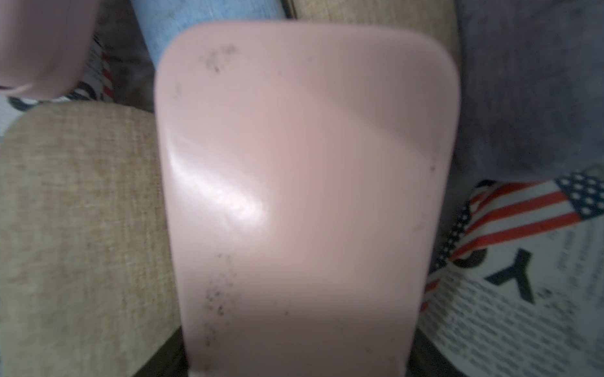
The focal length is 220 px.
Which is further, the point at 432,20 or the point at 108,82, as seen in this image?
the point at 108,82

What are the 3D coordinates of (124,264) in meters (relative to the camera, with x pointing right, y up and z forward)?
(-0.066, -0.026, 0.079)

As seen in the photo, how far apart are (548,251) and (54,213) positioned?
174mm

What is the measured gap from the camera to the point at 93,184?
0.242 ft

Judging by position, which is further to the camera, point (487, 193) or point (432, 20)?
point (487, 193)

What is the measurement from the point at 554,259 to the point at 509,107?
5.6cm

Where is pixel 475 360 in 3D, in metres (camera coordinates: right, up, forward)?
(0.067, -0.062, 0.086)

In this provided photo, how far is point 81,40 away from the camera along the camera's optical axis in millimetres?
77

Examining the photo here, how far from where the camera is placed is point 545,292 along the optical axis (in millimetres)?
83

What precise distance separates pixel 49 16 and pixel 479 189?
0.175 metres

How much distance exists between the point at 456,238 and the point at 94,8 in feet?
0.573

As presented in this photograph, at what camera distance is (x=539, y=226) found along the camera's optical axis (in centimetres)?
8.5

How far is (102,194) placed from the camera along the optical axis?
2.95 inches

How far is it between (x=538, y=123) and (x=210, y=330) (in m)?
0.109

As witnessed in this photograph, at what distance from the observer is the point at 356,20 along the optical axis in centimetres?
8.1

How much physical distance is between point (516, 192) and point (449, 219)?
0.028 meters

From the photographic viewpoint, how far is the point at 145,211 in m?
0.082

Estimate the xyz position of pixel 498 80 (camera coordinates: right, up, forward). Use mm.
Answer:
(67, 34, 75)

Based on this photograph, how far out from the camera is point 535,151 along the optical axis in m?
0.070

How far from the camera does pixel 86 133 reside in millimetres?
74
